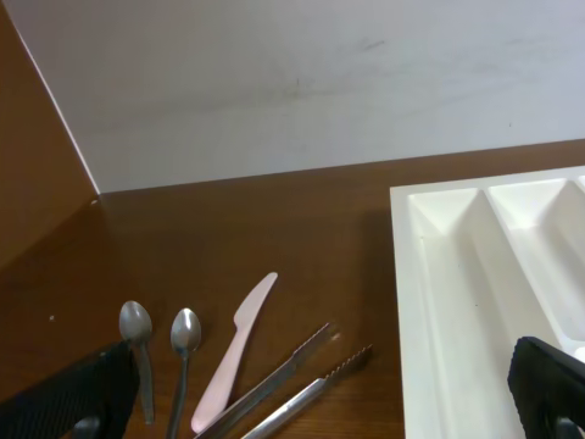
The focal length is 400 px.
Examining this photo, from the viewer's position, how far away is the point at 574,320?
0.915 feet

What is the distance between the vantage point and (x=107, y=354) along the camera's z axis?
0.089 m

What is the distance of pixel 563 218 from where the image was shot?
35.8 centimetres

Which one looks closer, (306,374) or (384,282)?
(306,374)

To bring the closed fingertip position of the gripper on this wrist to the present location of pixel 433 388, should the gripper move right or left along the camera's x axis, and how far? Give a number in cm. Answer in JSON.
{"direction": "right", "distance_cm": 7.0}

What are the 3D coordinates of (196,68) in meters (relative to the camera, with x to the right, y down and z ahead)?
(-0.143, -0.227, 0.611)

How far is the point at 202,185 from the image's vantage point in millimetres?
682

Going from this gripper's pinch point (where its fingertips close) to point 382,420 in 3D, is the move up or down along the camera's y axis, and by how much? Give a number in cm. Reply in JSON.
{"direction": "down", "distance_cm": 9.6}

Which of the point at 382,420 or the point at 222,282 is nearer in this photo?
the point at 382,420

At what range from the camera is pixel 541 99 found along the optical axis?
520 mm

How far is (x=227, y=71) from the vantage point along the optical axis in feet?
1.979

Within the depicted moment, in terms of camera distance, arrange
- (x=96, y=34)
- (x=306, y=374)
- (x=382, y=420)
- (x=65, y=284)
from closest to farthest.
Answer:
(x=382, y=420) → (x=306, y=374) → (x=65, y=284) → (x=96, y=34)

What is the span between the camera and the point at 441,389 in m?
0.261

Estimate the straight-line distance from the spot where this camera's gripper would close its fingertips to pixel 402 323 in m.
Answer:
0.173

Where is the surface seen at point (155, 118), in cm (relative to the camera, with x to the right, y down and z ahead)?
(-22.1, -16.4, 66.5)

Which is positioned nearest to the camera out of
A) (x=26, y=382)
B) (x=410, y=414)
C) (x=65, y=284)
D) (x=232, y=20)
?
(x=410, y=414)

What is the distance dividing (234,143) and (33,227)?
1.073 ft

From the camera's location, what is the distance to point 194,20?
1.901 ft

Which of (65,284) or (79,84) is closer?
(65,284)

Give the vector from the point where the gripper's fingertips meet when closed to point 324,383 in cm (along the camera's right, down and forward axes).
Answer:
(1.6, 8.3, 18.6)

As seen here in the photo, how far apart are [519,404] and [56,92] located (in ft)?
2.558

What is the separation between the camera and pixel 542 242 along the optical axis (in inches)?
14.19

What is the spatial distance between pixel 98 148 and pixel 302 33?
0.409 meters

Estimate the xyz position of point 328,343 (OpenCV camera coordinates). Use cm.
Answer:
(3.0, 10.0, 31.9)

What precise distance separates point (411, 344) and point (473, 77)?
0.438 meters

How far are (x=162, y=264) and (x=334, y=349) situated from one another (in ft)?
0.860

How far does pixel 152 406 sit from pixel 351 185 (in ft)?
1.204
